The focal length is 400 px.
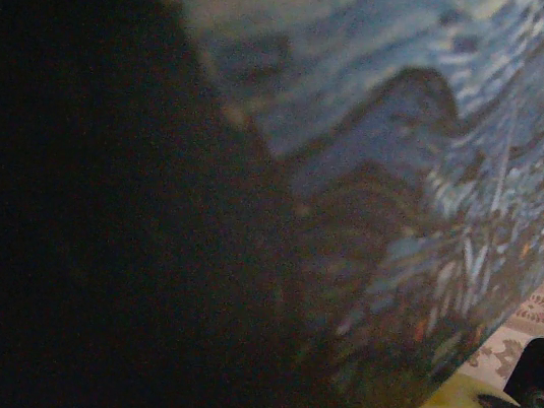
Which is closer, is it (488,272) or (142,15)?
(142,15)

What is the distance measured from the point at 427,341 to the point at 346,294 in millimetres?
23

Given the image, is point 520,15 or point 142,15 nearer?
point 142,15

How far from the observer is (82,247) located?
32 millimetres

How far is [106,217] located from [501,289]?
0.071 metres

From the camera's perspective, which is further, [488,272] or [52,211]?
[488,272]

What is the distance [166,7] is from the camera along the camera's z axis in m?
0.030

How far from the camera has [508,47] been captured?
0.052 metres

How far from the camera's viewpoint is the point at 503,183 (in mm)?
63

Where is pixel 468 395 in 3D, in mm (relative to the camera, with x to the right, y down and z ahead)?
(31, 31, 64)

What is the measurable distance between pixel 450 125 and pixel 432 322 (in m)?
0.031

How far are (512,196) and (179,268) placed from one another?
57 mm

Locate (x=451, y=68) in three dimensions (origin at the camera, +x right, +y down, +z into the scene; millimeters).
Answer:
(22, -16, 48)

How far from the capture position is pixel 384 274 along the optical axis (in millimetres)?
53

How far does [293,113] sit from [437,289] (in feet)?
0.130

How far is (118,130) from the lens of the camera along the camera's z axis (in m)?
0.031

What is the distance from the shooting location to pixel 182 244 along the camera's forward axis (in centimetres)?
3.6

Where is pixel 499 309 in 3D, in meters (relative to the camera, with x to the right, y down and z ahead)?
(0.043, 0.020, 0.075)

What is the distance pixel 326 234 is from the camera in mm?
45

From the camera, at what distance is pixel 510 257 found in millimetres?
72

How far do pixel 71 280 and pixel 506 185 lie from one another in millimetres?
63
